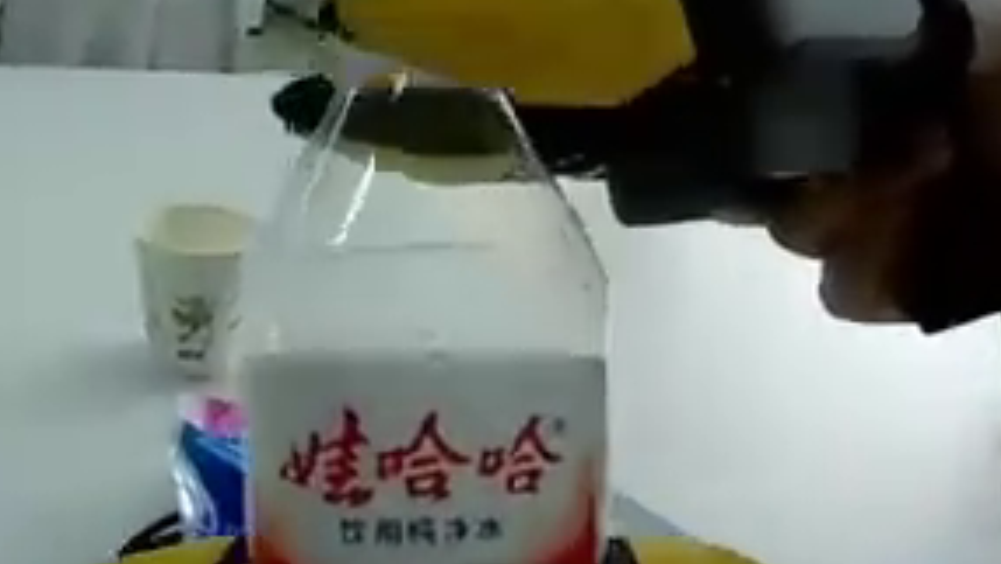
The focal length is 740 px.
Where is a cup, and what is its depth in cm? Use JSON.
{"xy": [187, 306], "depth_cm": 37.3}
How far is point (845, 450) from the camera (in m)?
0.43
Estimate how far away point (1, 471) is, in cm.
29.0
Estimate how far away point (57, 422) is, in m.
0.33
